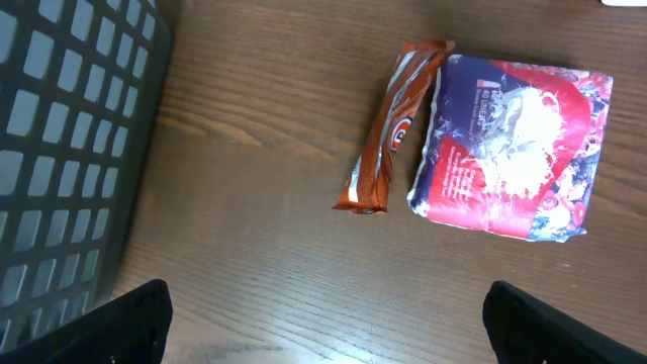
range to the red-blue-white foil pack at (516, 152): 24 cm
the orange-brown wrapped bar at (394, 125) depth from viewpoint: 29 cm
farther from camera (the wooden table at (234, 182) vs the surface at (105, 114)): the wooden table at (234, 182)
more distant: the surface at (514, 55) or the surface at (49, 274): the surface at (514, 55)
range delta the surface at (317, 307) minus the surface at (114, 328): 23 cm
